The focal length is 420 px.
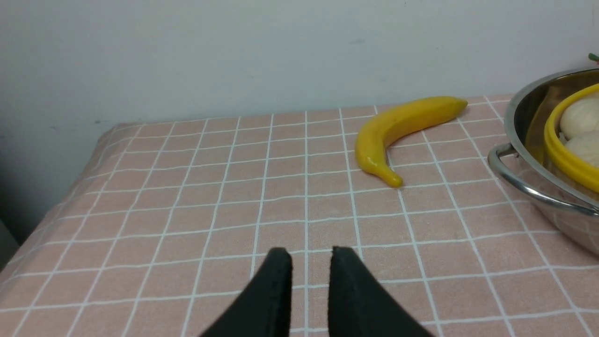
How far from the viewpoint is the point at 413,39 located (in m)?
0.52

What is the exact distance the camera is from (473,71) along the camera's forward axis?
54.3cm

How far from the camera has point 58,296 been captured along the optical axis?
13.73 inches

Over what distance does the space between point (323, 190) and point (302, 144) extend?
9.4 cm

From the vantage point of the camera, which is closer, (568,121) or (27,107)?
(568,121)

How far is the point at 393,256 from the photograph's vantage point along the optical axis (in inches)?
13.55

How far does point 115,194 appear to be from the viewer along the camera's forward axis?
18.18 inches

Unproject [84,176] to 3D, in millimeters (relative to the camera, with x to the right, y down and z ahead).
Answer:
(-255, 3, 500)

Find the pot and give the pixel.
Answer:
(527, 122)

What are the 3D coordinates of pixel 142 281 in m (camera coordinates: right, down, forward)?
(-0.132, 0.090, 0.354)

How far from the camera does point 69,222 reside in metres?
0.43

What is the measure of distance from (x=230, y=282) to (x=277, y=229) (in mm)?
67

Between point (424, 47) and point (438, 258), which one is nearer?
point (438, 258)

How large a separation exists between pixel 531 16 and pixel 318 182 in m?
0.32

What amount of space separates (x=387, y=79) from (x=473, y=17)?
4.76 inches

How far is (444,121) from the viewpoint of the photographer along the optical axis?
50.3cm

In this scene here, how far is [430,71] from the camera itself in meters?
0.54

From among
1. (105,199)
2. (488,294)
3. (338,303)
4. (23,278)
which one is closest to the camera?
(338,303)
